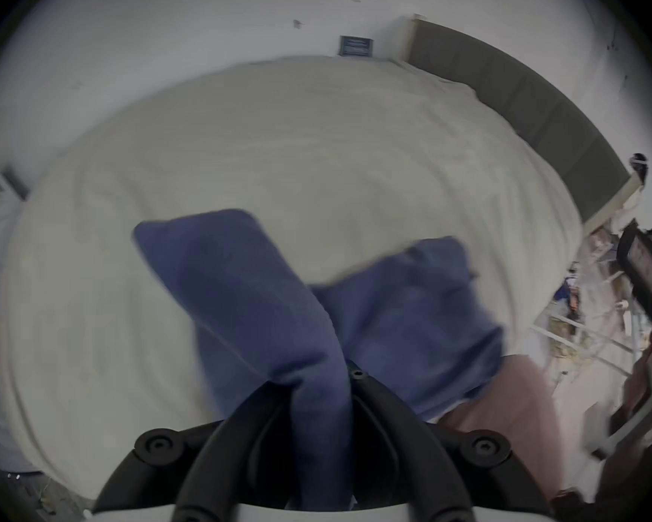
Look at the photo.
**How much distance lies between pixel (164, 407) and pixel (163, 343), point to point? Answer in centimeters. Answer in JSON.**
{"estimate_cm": 7.0}

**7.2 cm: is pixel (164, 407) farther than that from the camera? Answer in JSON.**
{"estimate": true}

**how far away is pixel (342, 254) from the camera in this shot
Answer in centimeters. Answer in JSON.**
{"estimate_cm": 24.4}

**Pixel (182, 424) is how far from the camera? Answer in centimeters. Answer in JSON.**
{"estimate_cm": 14.0}

